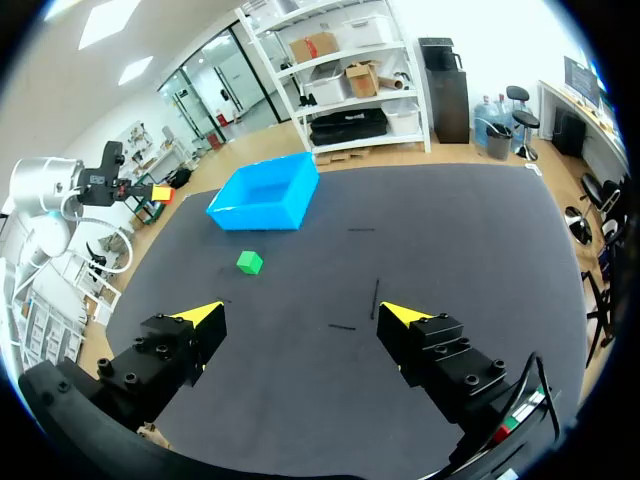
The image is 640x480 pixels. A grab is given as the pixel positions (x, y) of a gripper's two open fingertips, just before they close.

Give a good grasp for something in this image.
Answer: [[243, 280], [261, 251]]

